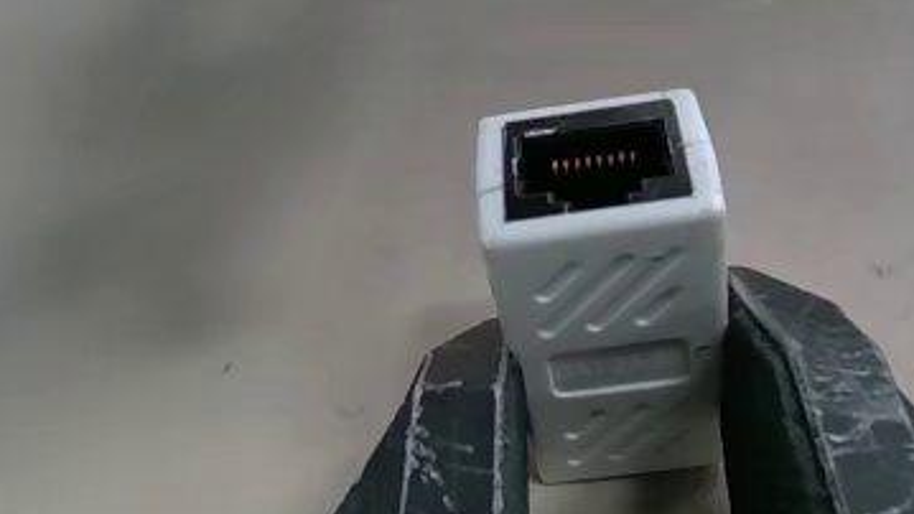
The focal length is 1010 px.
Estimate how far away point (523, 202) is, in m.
0.086
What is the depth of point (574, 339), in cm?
8.8
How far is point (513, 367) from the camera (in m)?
0.087
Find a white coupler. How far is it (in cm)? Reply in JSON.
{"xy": [602, 268], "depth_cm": 8.4}
